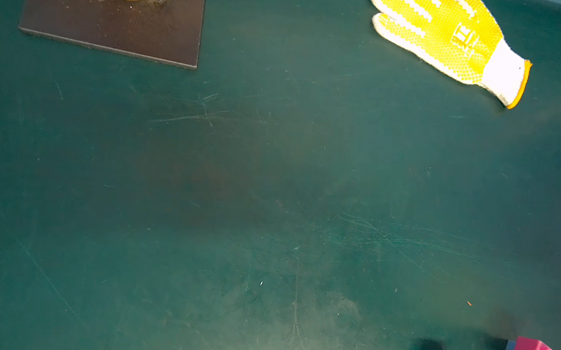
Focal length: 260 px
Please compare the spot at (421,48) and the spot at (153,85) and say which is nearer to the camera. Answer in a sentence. Of the spot at (421,48) and the spot at (153,85), the shallower in depth is the spot at (153,85).
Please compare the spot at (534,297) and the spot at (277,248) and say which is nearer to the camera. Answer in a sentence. Of the spot at (534,297) and the spot at (277,248), the shallower in depth is the spot at (277,248).
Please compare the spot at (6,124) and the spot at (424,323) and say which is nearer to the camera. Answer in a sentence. Of the spot at (6,124) and the spot at (424,323), the shallower in depth is the spot at (6,124).
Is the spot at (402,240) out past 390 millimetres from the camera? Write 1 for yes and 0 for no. 0
